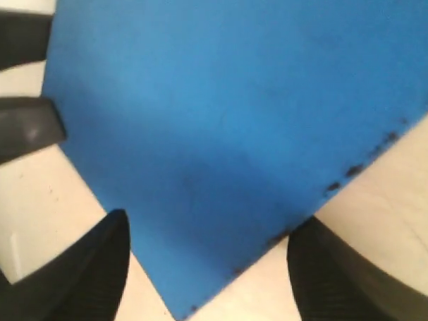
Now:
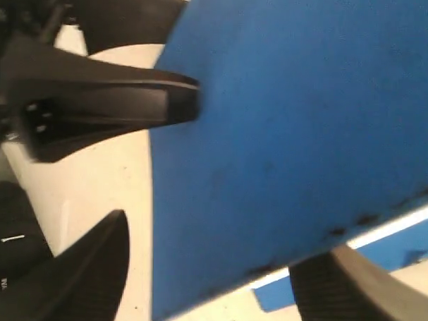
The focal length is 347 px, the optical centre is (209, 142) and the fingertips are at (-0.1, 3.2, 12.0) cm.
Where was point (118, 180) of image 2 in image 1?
[48, 204]
